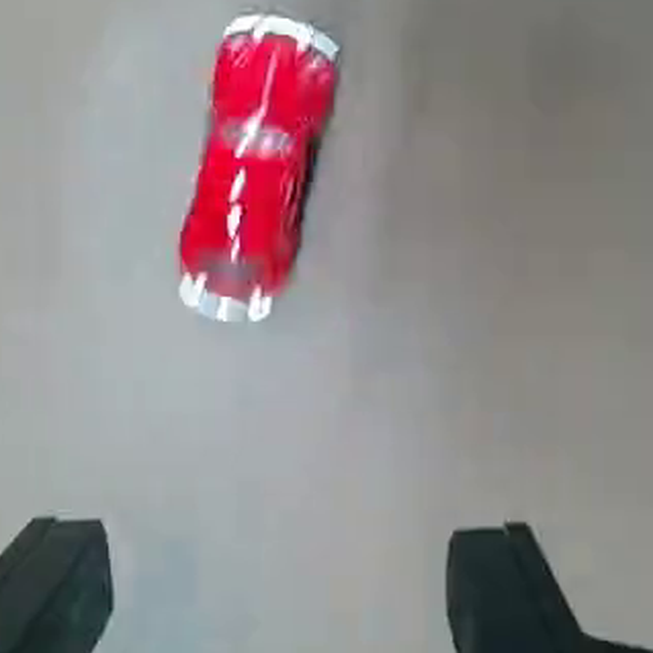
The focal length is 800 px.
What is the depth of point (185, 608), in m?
0.378
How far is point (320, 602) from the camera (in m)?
0.375
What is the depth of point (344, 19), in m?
0.308
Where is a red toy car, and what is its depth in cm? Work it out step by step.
Pixel: (273, 84)
Edges: (225, 321), (286, 20)
Apparent size = sqrt((286 - 225)**2 + (321 - 20)**2) = 307 px
True size ~ 12.4 cm
Distance = focal length * true size / apparent size = 800 * 12.4 / 307 = 32.3 cm
